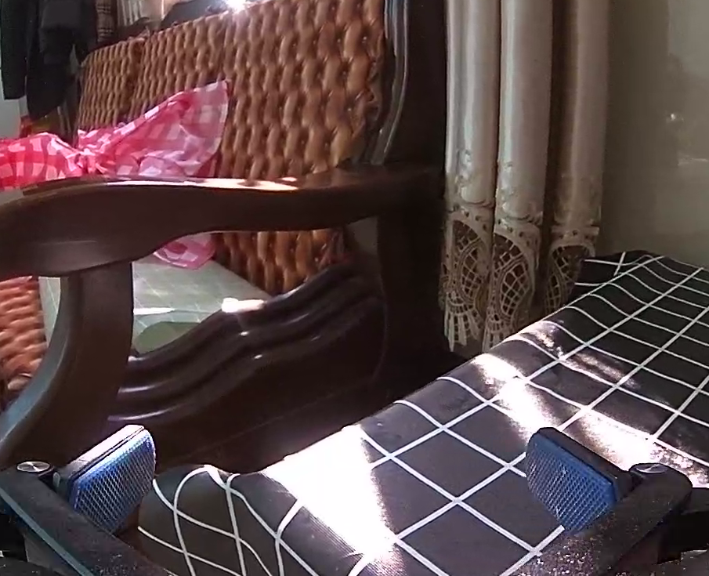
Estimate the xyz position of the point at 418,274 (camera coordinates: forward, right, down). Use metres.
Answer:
(0.734, 0.081, -0.017)

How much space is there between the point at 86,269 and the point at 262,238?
409 mm

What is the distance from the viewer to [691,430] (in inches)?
11.49

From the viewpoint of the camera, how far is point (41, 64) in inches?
68.21

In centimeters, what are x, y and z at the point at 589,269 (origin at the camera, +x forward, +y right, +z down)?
(60.2, 25.6, -2.0)

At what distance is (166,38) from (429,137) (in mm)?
852

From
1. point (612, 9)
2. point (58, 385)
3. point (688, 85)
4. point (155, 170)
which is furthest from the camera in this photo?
point (155, 170)

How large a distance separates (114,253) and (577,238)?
1.571ft

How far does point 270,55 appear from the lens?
2.941 ft

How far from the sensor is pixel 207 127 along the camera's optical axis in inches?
39.32

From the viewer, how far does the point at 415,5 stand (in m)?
0.672

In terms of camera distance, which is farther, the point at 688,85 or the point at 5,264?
the point at 688,85

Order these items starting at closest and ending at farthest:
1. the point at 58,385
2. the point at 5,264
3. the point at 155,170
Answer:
the point at 5,264
the point at 58,385
the point at 155,170

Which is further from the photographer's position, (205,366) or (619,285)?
(205,366)

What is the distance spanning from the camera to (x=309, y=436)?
68.4 cm

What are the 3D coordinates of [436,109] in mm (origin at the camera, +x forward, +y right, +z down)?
(710, 104, -225)

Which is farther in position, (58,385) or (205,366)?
(205,366)

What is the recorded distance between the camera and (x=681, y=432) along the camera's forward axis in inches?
11.42

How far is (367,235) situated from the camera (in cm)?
71.6

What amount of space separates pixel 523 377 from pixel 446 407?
2.45 inches

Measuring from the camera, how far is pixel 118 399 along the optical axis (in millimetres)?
536

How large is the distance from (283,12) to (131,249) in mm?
572

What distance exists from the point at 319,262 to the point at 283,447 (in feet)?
0.806
